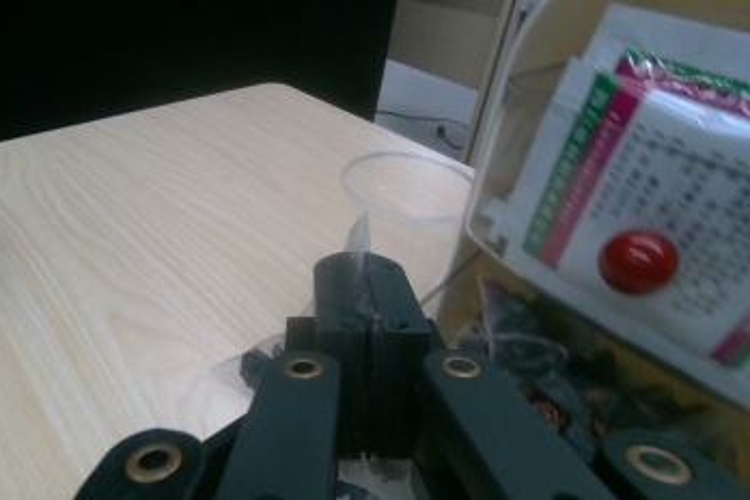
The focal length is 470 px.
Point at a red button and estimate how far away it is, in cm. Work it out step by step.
Location: (639, 257)
Edge pixels: (639, 229), (639, 294)
Size in pixels = 294 − 229 = 65 px
True size ≈ 1.7 cm
Distance = focal length × true size / size in pixels = 470 × 1.7 / 65 = 12.3 cm
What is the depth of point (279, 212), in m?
0.38
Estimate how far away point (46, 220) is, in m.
0.36
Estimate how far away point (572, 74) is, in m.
0.13
